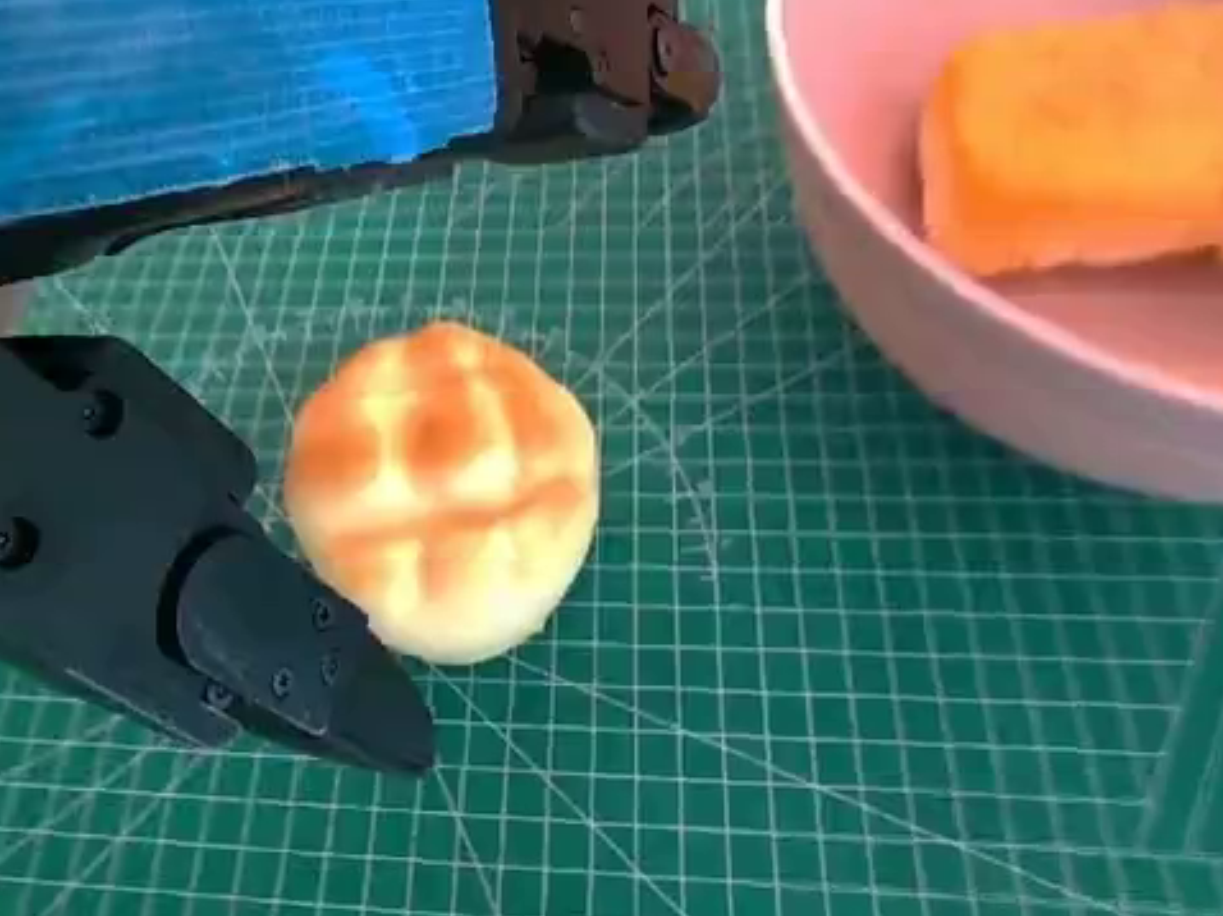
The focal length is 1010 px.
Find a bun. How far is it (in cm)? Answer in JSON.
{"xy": [446, 487], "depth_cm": 21.6}
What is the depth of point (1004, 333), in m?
0.17
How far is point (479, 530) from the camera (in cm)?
21.3
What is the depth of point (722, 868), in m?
0.21
